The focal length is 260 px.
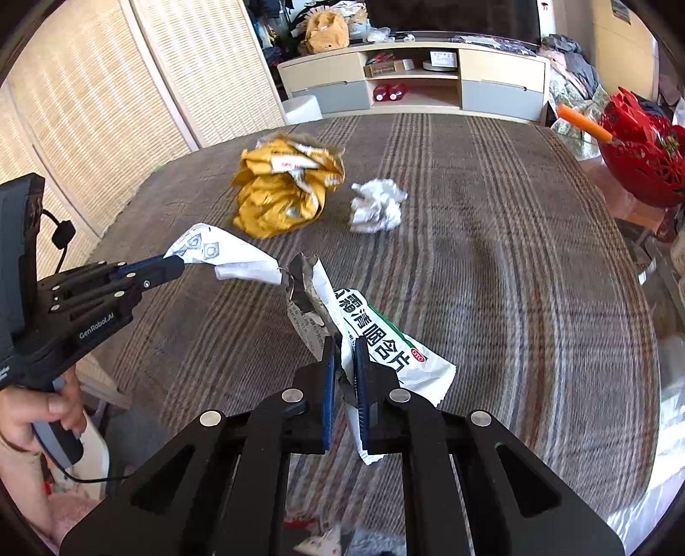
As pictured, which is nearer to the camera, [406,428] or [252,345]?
[406,428]

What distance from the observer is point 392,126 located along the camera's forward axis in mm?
361

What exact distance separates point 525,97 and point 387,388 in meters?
1.534

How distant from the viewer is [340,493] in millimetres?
118

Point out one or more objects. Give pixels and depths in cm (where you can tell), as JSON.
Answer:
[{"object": "torn white-and-silver snack wrapper", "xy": [377, 338], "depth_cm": 12.7}, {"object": "red basket", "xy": [642, 158]}, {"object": "crumpled white paper ball", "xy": [377, 205], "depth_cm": 21.0}, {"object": "woven screen", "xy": [129, 86]}, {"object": "crumpled yellow paper bag", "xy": [285, 193], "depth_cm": 22.9}]

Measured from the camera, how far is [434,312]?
173 mm

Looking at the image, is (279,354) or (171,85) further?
(171,85)

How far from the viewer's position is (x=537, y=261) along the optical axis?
0.567 ft

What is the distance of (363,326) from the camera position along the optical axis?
0.131 metres

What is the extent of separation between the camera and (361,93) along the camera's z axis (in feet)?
3.888

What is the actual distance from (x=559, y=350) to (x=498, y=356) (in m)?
0.050

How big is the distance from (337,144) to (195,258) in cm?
27.5

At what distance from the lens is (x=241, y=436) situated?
0.200 feet

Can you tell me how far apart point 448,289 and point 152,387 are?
271 mm

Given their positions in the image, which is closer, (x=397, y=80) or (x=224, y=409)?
(x=224, y=409)

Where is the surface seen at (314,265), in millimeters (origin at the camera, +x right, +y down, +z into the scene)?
(-15, -9, 145)

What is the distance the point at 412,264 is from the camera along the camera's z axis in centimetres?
20.1

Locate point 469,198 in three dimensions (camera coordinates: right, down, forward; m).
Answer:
(0.126, -0.082, 0.229)
